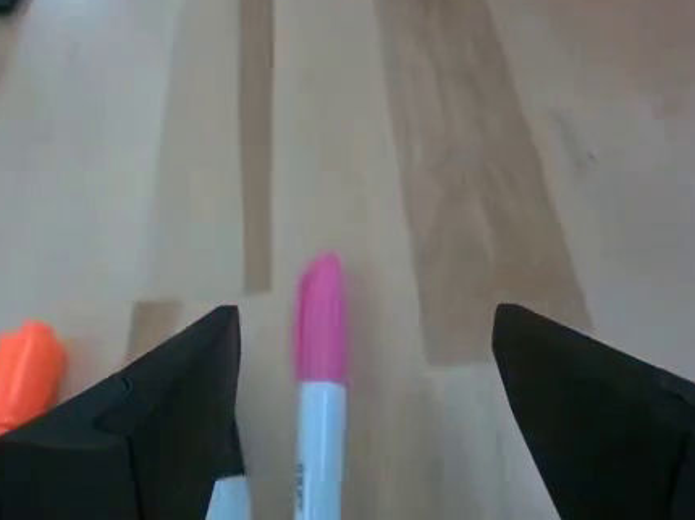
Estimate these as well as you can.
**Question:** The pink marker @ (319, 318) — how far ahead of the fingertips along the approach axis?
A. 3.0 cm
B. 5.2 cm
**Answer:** A

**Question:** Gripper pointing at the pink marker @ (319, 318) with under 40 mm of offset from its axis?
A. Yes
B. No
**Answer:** A

